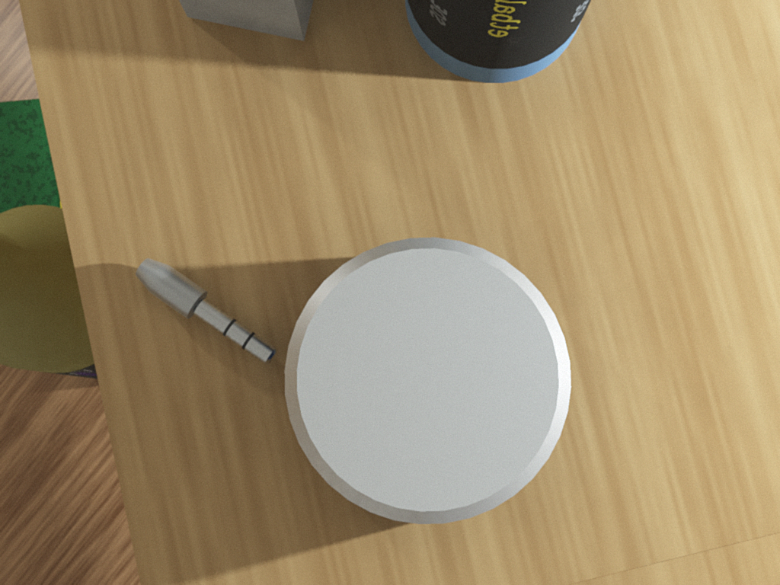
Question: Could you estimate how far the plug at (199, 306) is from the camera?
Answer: 34.1 cm

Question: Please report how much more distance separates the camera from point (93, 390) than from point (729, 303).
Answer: 31.6 cm

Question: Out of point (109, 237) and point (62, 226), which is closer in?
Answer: point (109, 237)

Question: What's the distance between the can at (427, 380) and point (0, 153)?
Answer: 44.1 cm

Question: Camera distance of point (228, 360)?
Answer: 34.8 cm

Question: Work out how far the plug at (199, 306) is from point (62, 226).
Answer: 15.7 cm

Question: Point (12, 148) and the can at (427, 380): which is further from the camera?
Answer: point (12, 148)

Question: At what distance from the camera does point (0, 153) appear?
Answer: 65.7 cm

